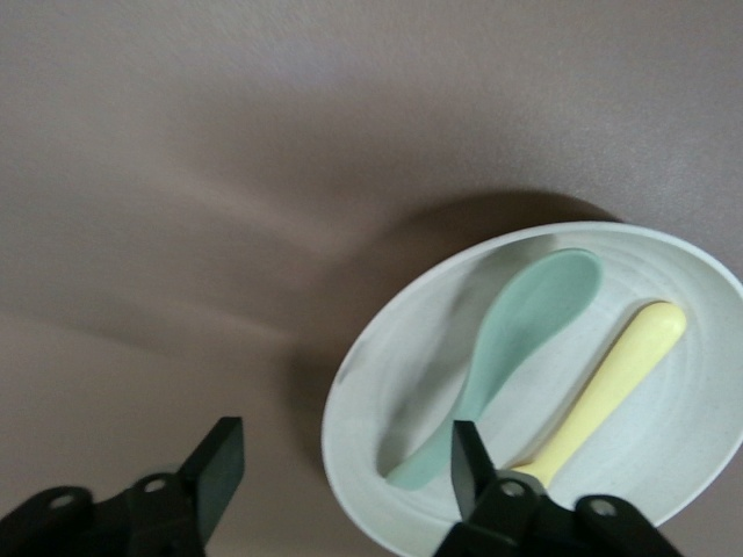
The plate at [675, 432] sits toward which compass direction, west or east, if this photo was taken with the camera level and looking south?
=> west
Of two statements, 'the spoon at [548, 295] is left of the centre' and 'the spoon at [548, 295] is right of the centre', which is false, the second or the first?
=> the first
Which direction, right or left, in the camera's frame, would you tell someone to slide the spoon at [548, 295] so it sits level with the gripper side to side?
=> left
